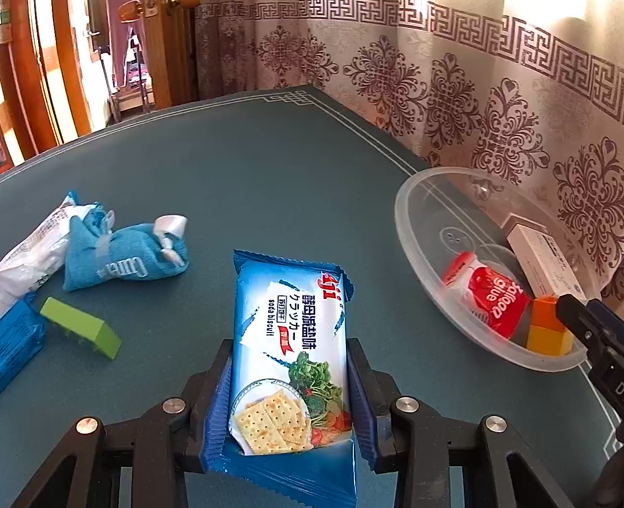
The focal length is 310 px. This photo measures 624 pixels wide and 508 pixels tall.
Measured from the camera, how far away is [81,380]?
144 mm

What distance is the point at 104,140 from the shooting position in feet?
1.186

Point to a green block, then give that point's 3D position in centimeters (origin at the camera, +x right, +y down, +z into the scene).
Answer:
(81,326), at (-13.9, 4.3, 14.2)

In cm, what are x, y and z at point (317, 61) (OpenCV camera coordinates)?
(1.6, -35.4, 48.0)

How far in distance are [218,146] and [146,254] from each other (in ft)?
0.703

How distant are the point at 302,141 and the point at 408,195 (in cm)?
17.8

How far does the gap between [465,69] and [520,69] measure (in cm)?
11.8

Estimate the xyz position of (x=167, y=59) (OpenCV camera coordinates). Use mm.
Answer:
(-290, -408, 486)

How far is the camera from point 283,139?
0.366m

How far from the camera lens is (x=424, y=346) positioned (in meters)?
0.188

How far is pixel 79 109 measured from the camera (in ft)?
5.412

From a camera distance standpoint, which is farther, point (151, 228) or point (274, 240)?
point (274, 240)

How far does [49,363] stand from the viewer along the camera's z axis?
0.145m

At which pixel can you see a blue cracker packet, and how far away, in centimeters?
(291, 356), 10.5 centimeters

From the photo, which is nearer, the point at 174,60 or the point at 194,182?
the point at 194,182

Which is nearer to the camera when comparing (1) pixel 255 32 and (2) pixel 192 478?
(2) pixel 192 478

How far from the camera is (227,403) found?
0.090m

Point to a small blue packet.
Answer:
[4,356]

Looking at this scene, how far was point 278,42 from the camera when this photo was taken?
65.0cm

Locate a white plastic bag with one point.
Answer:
(24, 261)

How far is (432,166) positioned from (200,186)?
34.4 centimetres

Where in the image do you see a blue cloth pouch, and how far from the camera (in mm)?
(118, 256), 173 mm
